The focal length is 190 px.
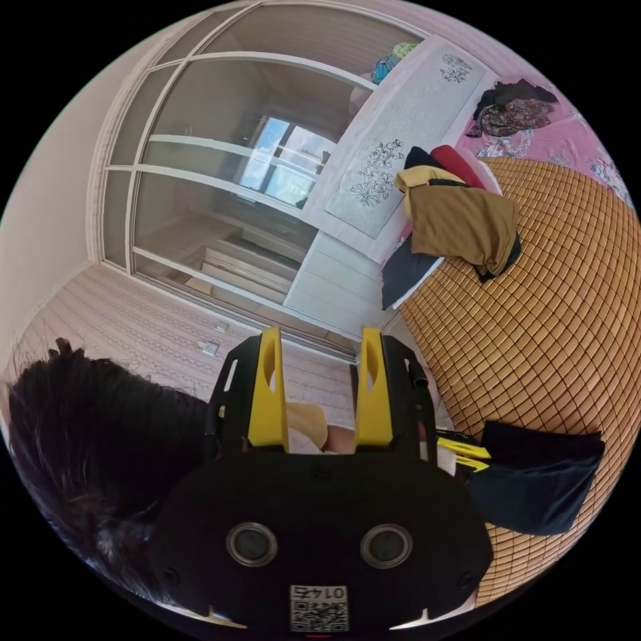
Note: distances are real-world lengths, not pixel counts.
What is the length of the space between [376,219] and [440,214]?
45.6 cm

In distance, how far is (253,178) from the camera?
75.1 centimetres

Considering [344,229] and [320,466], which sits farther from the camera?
[344,229]

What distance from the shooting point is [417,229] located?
45.3 centimetres

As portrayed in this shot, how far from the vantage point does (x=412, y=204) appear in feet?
1.416

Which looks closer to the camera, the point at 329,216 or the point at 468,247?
the point at 468,247

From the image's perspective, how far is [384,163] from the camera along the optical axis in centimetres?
60.8

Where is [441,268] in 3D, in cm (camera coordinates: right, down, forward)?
(40.1, -19.6, 53.8)

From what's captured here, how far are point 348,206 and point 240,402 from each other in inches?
36.08

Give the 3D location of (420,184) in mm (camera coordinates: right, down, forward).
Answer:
(264, -380, 373)

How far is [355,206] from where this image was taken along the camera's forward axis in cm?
75.5

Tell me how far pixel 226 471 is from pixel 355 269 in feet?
3.705

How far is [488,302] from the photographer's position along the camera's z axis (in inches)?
13.96

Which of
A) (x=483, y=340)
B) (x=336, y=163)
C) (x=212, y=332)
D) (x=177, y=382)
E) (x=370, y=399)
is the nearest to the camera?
(x=370, y=399)

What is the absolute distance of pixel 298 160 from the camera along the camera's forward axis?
26.40 inches

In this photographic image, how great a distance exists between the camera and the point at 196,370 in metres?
1.394

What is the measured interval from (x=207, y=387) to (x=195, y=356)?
31.5 centimetres

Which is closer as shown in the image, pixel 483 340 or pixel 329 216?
pixel 483 340

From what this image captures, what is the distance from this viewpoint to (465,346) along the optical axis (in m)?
0.388

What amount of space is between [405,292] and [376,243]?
14.77 inches

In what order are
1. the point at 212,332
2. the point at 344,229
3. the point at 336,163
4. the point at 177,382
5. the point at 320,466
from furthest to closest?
the point at 212,332, the point at 177,382, the point at 344,229, the point at 336,163, the point at 320,466

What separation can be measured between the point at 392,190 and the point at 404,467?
968 millimetres

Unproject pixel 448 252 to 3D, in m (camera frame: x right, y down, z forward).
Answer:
(0.346, -0.204, 0.419)
